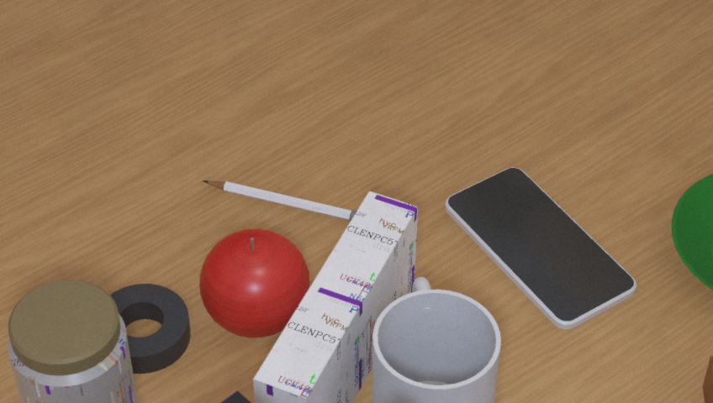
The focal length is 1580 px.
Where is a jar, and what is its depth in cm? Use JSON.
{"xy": [70, 346], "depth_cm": 94.5}
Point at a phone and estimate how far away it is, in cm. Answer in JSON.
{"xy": [541, 248], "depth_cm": 116.8}
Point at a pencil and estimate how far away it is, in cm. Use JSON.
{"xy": [283, 200], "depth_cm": 120.4}
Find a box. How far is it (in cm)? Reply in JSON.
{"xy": [343, 309], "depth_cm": 101.8}
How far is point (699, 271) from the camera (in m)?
1.14
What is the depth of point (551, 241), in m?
1.17
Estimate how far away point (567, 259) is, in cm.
116.0
